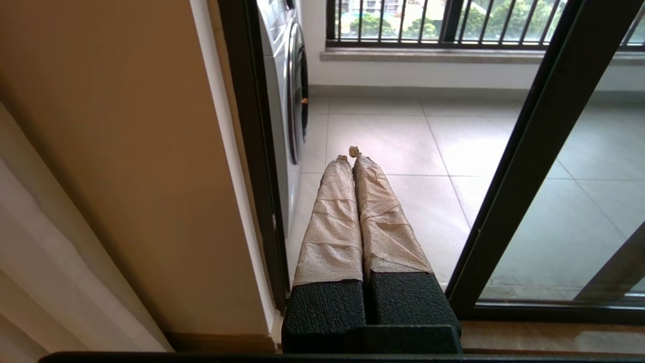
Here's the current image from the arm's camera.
Q1. Please tell me the depth of the spot at 81,330 as seen from the camera.
A1. ~0.556 meters

Q2. Depth of the spot at 315,97 from the viewer?
A2. ~2.152 meters

Q3. What's the depth to the spot at 586,63?
A3. ~0.503 meters

Q4. Find the distance between the spot at 292,164 and the camera.
A4. ~1.101 meters

Q5. Depth estimate for the spot at 58,114, please.
A5. ~0.445 meters

Q6. The spot at 11,281 or the spot at 376,21, which one's closer?
A6. The spot at 11,281

